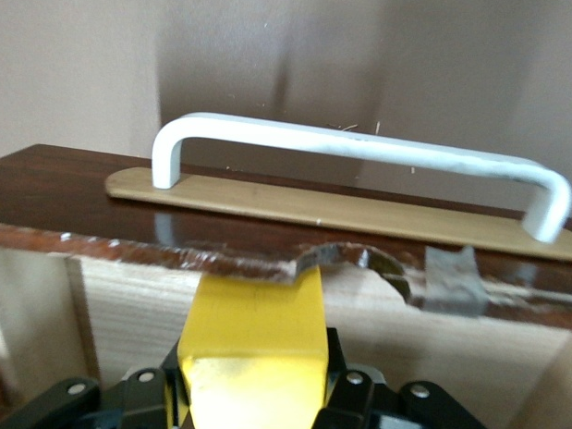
How far back is the spot at column 286, row 67 relative to the block at column 255, row 350, as seen by the camera in centimeters? Round it.
about 15 cm
From the viewpoint of this shot, is the spot at column 525, row 405 under 10 cm away?
no
Which one is more in the foreground, the handle at column 359, row 156 or the spot at column 530, row 48?
the handle at column 359, row 156
What's the camera depth reading for the spot at column 285, row 288 in centimeters? Round it.
about 13 cm
